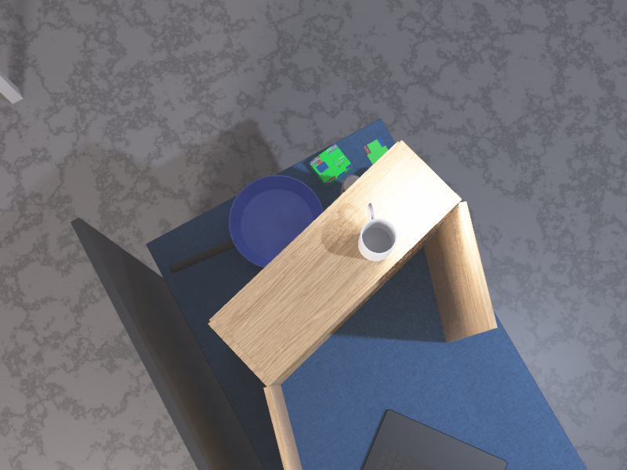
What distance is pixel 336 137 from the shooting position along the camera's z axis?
305.5cm

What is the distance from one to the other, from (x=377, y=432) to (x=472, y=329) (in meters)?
0.47

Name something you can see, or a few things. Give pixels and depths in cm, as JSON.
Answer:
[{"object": "mug", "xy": [376, 236], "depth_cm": 167.4}]

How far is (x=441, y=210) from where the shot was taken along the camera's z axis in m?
1.69

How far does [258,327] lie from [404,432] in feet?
2.20

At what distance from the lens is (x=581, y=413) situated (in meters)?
2.90

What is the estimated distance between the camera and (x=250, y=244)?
2232mm

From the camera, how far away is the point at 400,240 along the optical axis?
167.7 centimetres

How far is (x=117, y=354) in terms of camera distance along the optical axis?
9.611ft

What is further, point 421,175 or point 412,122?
point 412,122

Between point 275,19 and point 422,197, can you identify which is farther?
point 275,19

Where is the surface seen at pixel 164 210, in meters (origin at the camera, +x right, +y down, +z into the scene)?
(-0.507, -0.084, 3.011)

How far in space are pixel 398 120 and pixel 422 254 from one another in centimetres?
94.6

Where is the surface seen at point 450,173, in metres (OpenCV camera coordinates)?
(0.470, -0.212, 3.035)

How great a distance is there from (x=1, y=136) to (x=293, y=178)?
1338 mm

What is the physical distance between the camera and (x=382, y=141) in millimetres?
2281

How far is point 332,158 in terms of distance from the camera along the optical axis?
2.25 m

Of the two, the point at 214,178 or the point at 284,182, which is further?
the point at 214,178
